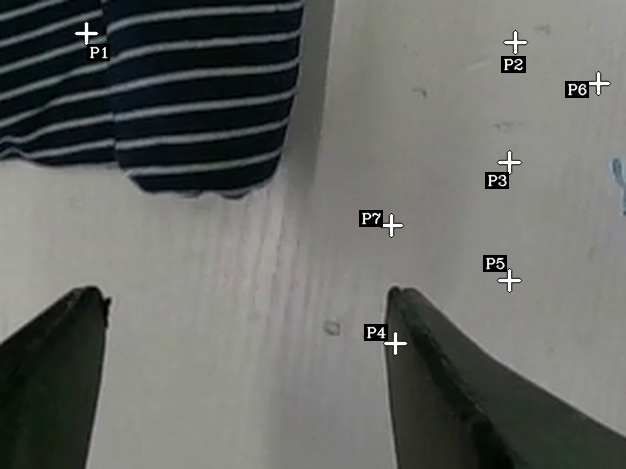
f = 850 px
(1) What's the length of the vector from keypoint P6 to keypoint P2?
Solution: About 0.02 meters
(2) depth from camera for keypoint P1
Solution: About 0.21 meters
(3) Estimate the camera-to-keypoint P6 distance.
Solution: About 0.20 meters
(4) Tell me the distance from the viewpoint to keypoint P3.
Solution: About 0.20 meters
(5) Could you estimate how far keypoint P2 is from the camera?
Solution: About 0.20 meters
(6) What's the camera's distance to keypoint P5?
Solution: About 0.21 meters
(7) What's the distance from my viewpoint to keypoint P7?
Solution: About 0.21 meters
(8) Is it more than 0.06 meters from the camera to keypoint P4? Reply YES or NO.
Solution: YES
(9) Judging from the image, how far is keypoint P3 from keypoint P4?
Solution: About 0.08 meters
